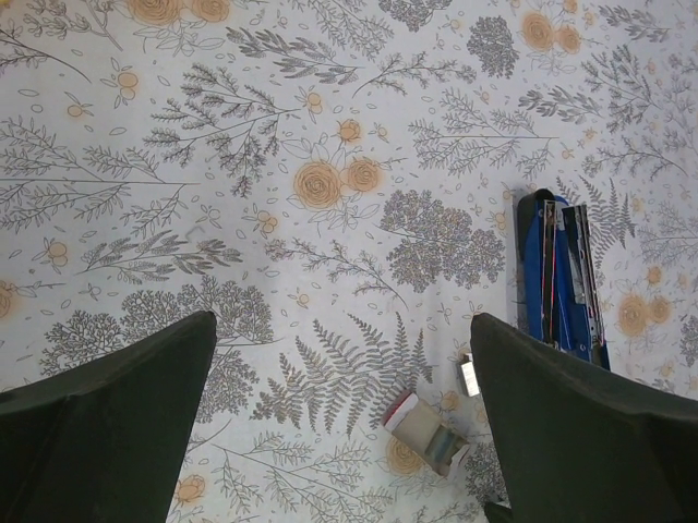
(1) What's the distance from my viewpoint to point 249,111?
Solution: 0.331 metres
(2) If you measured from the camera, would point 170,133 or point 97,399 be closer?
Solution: Point 97,399
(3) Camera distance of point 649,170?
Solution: 0.470 metres
